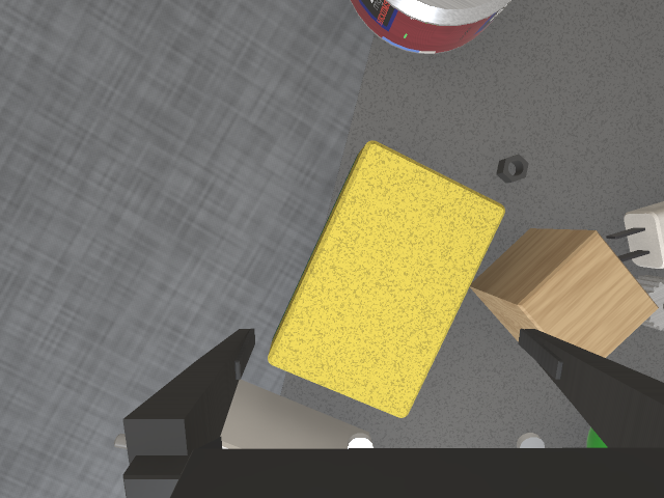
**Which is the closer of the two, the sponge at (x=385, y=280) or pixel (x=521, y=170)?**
the sponge at (x=385, y=280)

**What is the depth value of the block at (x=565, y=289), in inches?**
roughly 5.9 in

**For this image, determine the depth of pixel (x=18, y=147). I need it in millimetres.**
roughly 173 mm

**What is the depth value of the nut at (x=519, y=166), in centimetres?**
roughly 18.9 cm

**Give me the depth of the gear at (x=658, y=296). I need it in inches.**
roughly 7.4 in

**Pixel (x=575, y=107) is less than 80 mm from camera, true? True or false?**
false

